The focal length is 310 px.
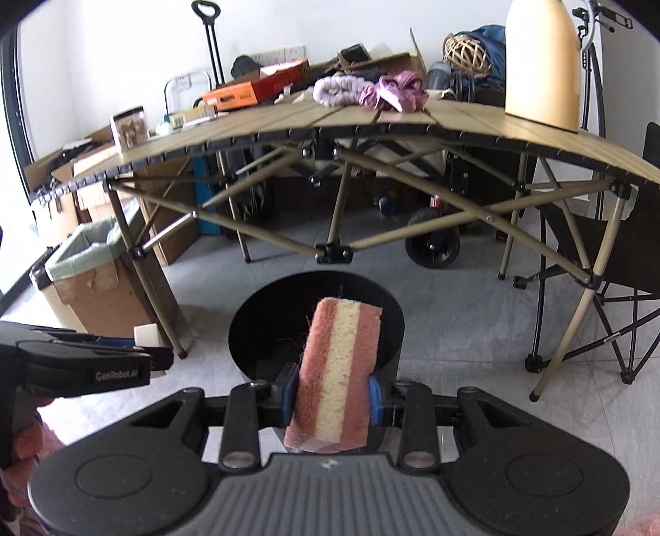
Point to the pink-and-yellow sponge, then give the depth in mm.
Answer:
(338,371), 122 mm

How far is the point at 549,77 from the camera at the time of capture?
0.957 feet

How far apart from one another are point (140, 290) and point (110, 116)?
5.096 ft

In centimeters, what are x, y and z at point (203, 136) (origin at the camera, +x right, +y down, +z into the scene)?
(-16.0, -20.2, 32.1)

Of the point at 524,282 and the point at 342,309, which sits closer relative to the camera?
the point at 342,309

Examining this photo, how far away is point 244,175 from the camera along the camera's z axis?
0.88m

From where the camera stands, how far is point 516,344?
650 mm

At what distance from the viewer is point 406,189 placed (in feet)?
4.28

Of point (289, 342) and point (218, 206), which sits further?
point (218, 206)

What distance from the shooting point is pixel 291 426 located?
111 millimetres

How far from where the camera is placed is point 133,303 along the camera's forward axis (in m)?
0.60

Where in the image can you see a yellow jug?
[540, 61]

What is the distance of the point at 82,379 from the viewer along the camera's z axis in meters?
0.10

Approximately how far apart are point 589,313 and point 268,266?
41.48 inches

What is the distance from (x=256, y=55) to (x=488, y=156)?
1.09 m

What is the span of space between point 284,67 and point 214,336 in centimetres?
99.2

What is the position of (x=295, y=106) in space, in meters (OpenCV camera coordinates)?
(-0.077, -0.404, 0.554)

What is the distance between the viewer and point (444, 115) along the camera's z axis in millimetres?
303

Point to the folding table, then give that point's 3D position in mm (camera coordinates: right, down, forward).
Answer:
[413,124], at (68, -145, 221)

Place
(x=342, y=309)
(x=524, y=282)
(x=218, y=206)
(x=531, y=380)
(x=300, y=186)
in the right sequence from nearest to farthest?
(x=342, y=309) < (x=531, y=380) < (x=524, y=282) < (x=218, y=206) < (x=300, y=186)
